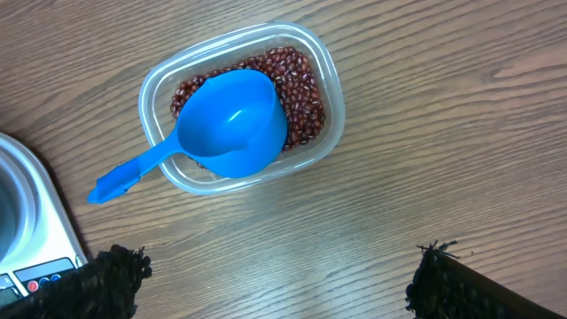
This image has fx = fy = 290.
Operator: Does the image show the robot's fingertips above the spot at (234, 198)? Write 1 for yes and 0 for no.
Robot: 0
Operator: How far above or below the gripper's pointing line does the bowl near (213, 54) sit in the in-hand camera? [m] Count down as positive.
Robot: -0.05
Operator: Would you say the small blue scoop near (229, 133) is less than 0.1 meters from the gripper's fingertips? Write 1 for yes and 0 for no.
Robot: 0
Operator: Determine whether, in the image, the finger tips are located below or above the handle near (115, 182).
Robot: below
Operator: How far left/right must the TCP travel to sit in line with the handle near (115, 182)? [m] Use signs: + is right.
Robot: -0.13
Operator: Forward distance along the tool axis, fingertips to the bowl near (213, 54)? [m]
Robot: 0.17
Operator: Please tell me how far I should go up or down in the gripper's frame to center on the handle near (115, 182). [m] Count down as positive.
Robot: 0.04
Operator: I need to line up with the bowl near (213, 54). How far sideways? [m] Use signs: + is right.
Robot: -0.06
